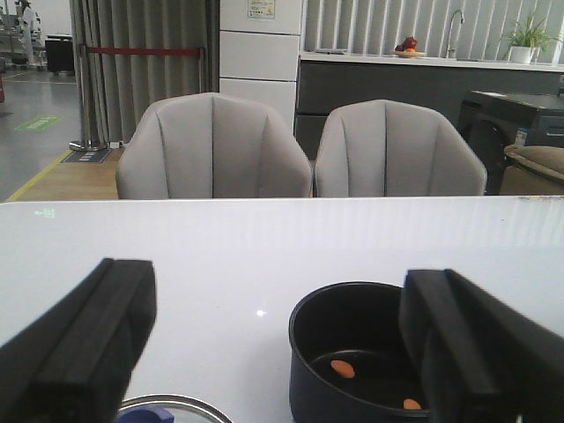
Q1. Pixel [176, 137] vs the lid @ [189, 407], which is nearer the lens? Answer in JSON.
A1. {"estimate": "lid @ [189, 407]"}

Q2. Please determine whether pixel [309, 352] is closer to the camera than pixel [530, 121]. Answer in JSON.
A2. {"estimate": true}

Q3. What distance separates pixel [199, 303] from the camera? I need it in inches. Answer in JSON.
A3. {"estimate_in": 22.1}

